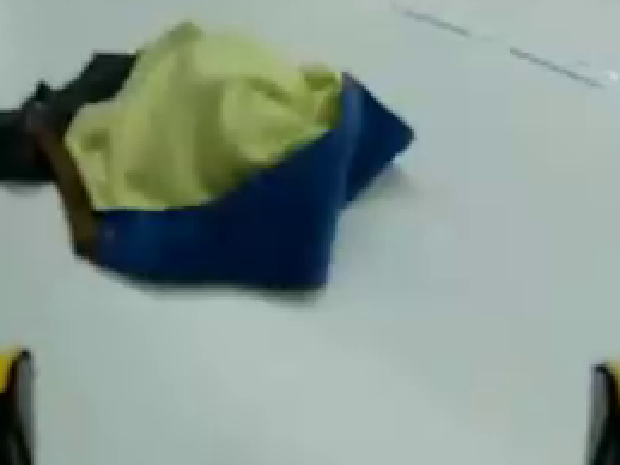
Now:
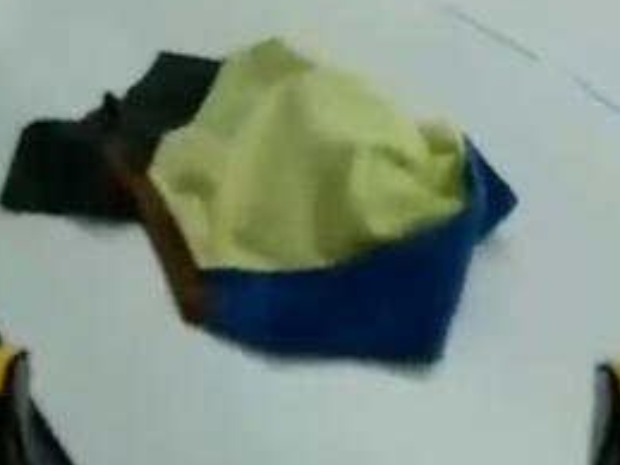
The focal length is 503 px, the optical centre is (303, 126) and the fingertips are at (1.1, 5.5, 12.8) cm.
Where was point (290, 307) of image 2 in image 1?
[173, 239]
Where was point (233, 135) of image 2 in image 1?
[134, 96]
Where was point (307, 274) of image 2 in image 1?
[193, 208]
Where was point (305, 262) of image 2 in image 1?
[191, 198]
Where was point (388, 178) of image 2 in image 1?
[261, 109]
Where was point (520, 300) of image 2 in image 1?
[427, 234]
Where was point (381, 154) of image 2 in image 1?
[254, 88]
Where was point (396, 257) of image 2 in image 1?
[269, 182]
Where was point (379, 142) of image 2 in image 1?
[249, 76]
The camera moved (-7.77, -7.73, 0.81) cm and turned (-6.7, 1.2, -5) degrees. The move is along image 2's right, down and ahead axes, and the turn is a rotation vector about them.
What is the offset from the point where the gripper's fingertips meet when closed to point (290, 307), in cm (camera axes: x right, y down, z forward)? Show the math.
Match in image 1: (173, 239)
Lens distortion: small
Corrected for the turn = (173, 239) rotated by (6.7, -1.2, 5) degrees = (157, 167)
Disparity in y = 167 - 307 = -140 px
Pixels from centre = 167 - 126 = 41 px
Depth = (focal length × move down - pixels from centre × move ahead) / disparity = (503 × (-7.73) - 41 × 0.81) / (-140) = (-3888.19 - 33.21) / (-140) = -3921.4 / (-140) = 28.0 cm
Right of the camera ≈ -0.8 cm
Down from the camera ≈ 10.6 cm
Offset = (right, down, depth) - fingertips = (-0.8, 10.6, 28.0) - (1.1, 5.5, 12.8) = (-1.9, 5.1, 15.2) cm
Between the fingers? no
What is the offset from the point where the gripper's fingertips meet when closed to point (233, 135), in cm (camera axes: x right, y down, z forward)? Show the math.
Match in image 1: (134, 96)
Lens distortion: small
Corrected for the turn = (134, 96) rotated by (6.7, -1.2, 5) degrees = (125, 20)
Disparity in y = 20 - 135 = -115 px
Pixels from centre = 20 - 126 = -106 px
Depth = (focal length × move down - pixels from centre × move ahead) / disparity = (503 × (-7.73) - (-106) × 0.81) / (-115) = (-3888.19 - (-85.86)) / (-115) = -3802.33 / (-115) = 33.1 cm
Right of the camera = (x - centre x) × depth / focal length = (233 - 303) × 33.1 / 503 = -4.6 cm
Down from the camera = (y - centre y) × depth / focal length = (135 - 126) × 33.1 / 503 = 0.6 cm
Offset = (right, down, depth) - fingertips = (-4.6, 0.6, 33.1) - (1.1, 5.5, 12.8) = (-5.7, -4.9, 20.3) cm
Between the fingers? no
